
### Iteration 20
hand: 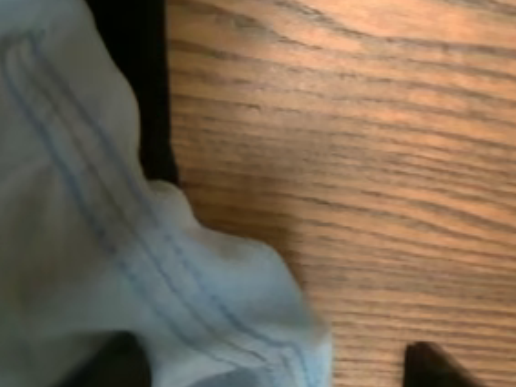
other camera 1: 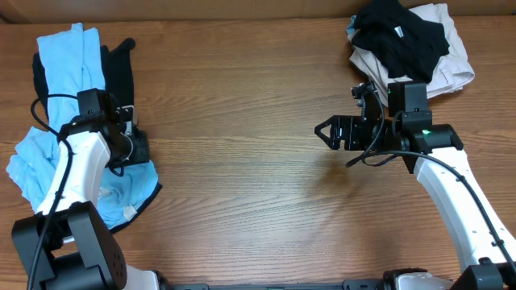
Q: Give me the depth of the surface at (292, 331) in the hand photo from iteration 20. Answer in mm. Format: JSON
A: {"result_mm": 147}

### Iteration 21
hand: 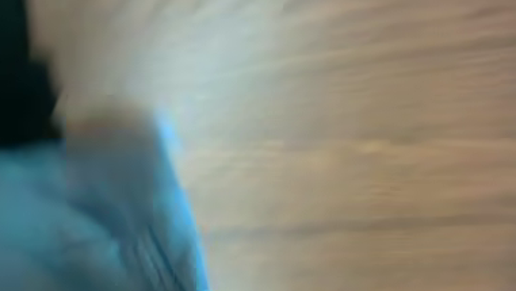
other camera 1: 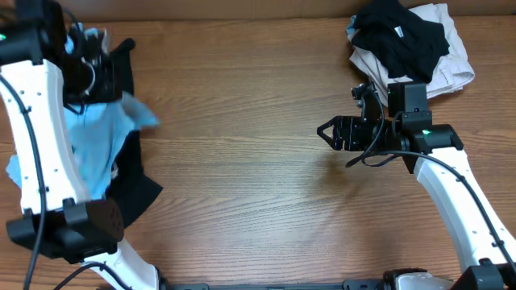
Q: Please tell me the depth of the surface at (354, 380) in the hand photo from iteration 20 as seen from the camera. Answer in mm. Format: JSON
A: {"result_mm": 171}
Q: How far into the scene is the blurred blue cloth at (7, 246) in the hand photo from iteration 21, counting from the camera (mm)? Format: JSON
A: {"result_mm": 317}
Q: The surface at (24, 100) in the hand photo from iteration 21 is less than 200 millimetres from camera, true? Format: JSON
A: {"result": false}
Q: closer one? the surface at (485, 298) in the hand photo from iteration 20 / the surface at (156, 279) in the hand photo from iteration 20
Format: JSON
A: {"result": "surface at (156, 279) in the hand photo from iteration 20"}
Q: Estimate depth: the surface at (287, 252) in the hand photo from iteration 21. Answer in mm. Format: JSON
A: {"result_mm": 398}
